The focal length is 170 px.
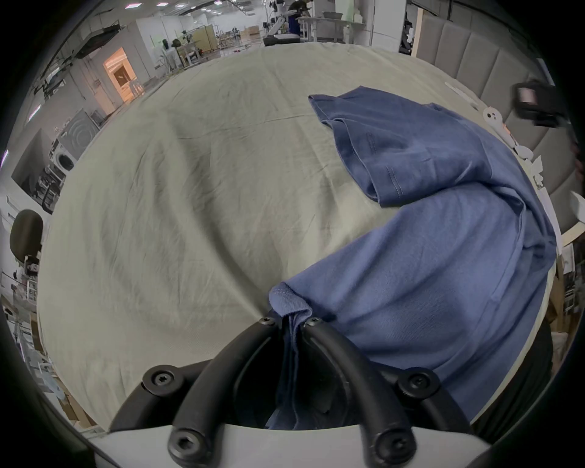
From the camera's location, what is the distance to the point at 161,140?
6.02 inches

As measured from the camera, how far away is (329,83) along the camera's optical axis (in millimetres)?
193

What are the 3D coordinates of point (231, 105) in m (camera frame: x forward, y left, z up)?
(0.167, 0.075, 0.159)

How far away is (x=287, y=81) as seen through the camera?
0.19 meters

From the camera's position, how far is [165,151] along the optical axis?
0.14 metres

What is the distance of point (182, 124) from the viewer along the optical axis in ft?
0.53

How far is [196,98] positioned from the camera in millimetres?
195

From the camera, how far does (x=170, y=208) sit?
0.380 ft

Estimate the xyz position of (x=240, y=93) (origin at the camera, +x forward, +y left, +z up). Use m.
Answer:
(0.180, 0.072, 0.193)

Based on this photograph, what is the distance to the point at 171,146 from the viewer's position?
0.472ft

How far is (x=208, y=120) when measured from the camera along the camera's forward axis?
0.16m
